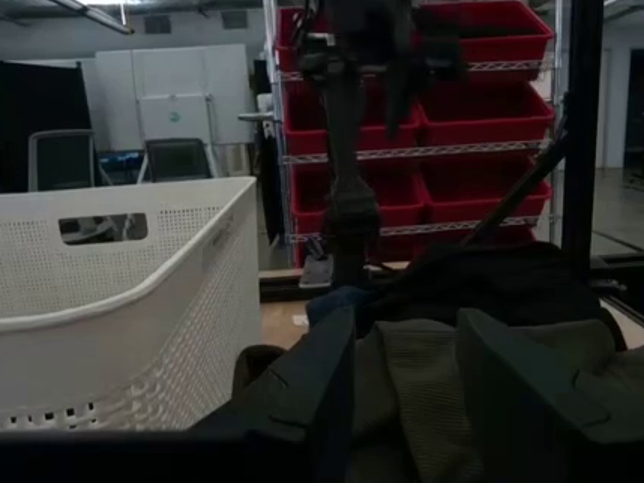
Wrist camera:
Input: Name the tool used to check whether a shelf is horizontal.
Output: A spirit level
Input: Find the depth of the olive garment at pixel (407,365). Report lengths in inches. Answer in a sentence.
Output: Its depth is about 10.5 inches.
Input: Let me know the depth of the spot at (8,405). Report lengths in inches. Tell me briefly.
Output: Looks like 5.1 inches.
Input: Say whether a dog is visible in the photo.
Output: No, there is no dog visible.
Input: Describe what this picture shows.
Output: A gripper's dark jaws are over a pile of dark and olive fabric beside a white perforated basket, with a wire rack of red bins behind.
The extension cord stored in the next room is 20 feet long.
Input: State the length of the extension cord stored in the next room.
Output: 20 feet
Input: Find the depth of the spot at (544,110). Report lengths in inches. Tell me briefly.
Output: 80.5 inches, roughly.
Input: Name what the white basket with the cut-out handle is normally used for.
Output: Holding laundry
Input: How far is the spot at (185,213) from me, looking through this camera? Report lengths in inches. Tell me briefly.
Output: Estimated at 18.4 inches.
